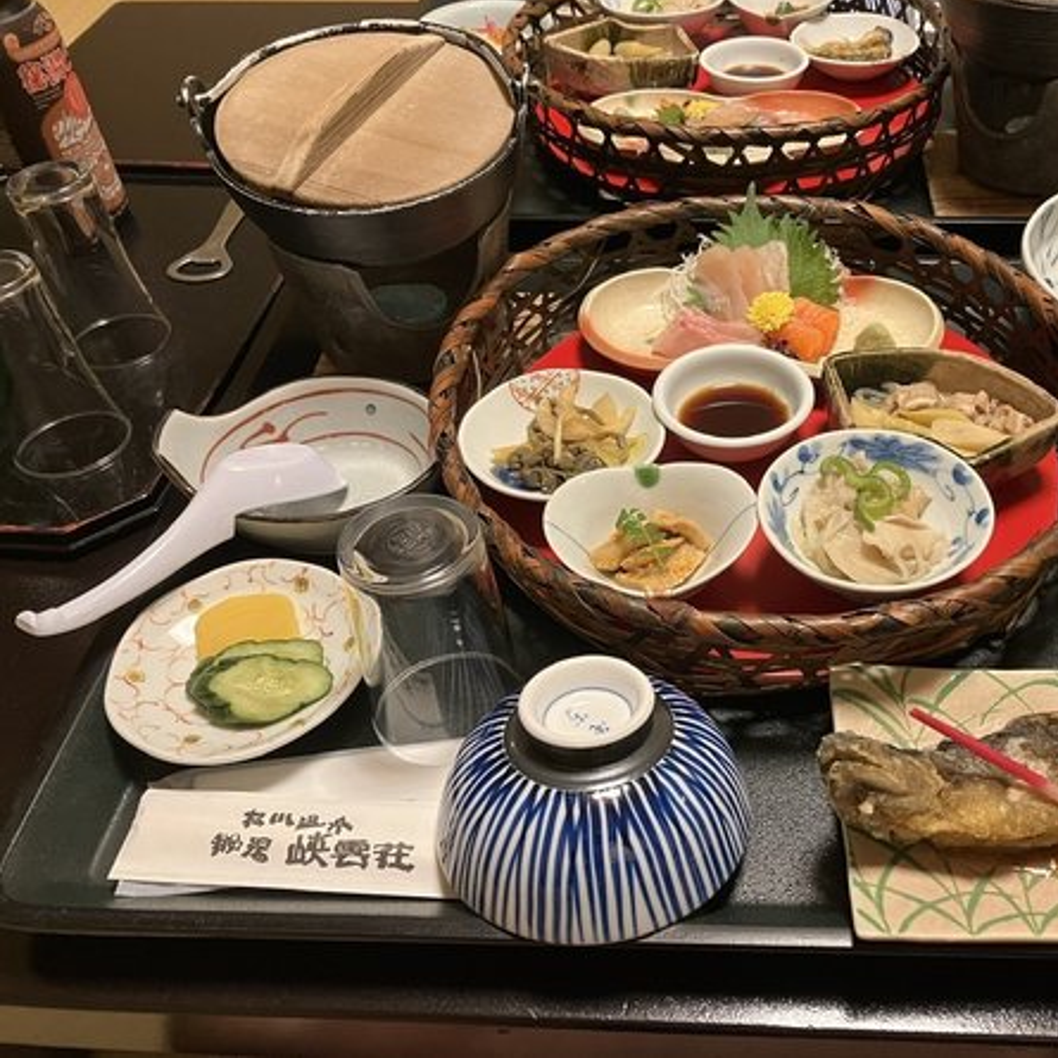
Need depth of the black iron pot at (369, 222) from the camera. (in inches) 31.4 in
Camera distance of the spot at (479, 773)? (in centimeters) 63.8 cm
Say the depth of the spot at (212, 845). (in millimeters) 664 mm
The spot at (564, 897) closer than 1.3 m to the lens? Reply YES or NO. YES
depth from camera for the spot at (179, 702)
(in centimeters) 71.7 cm
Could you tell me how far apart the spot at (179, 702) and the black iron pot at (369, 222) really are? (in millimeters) 245 mm
